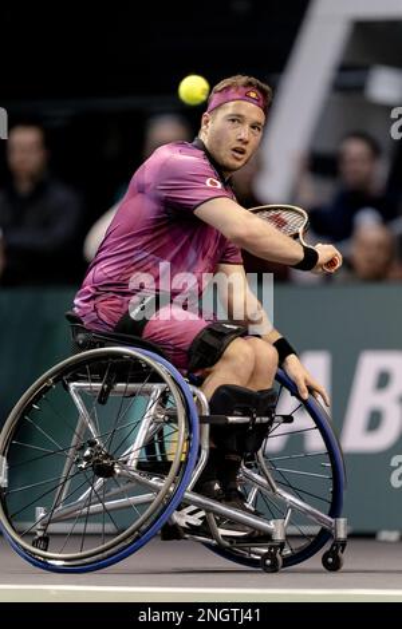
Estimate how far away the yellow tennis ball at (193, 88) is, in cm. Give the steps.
Opposite edges: (177, 90), (209, 90)
True size ≈ 12.1 cm
Apparent size = 209 - 177 = 32 px
Focal length ≈ 1930 px
Distance = focal length · true size / apparent size = 1930 · 12.1 / 32 = 729.8 cm
